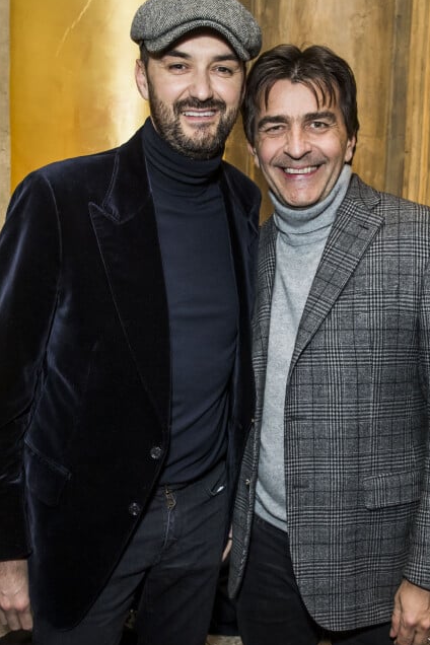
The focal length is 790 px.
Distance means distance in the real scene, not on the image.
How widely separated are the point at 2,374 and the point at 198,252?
0.54 metres

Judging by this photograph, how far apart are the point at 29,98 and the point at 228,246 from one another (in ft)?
7.16

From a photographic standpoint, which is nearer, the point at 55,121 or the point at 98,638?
the point at 98,638

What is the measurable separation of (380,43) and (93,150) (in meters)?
1.48

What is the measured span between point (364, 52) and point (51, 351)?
2389 mm

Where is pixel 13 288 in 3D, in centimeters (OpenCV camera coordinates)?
(-43, -7, 169)

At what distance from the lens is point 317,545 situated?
1742mm

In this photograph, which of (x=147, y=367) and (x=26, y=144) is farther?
(x=26, y=144)

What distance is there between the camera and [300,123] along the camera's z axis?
5.96 feet

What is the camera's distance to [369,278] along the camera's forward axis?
1.71 meters

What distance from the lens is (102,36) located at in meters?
3.97

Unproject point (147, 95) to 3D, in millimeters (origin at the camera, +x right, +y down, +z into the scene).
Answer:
(-165, -556, 1969)

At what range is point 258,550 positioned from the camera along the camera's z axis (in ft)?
6.24

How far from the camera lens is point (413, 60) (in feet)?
12.0

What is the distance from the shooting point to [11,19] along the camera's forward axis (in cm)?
362

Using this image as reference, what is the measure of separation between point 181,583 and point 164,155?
1.03 m

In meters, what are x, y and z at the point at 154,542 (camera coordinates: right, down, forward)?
(-0.14, 0.51, 1.83)

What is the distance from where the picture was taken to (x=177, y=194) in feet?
6.26

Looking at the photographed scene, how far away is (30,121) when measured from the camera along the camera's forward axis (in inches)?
148

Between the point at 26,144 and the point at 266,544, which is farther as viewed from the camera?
the point at 26,144

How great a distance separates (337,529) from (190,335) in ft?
1.81
